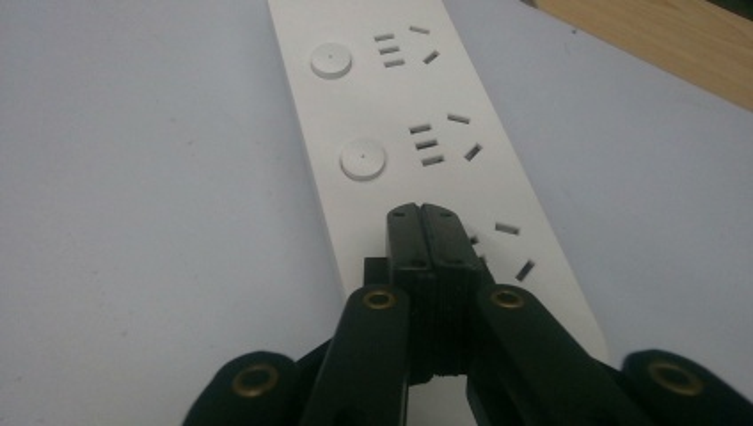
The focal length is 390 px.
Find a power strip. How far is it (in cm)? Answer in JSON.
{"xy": [405, 139], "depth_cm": 12.8}
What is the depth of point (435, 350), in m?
0.076
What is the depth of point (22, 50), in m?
0.172
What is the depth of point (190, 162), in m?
0.156
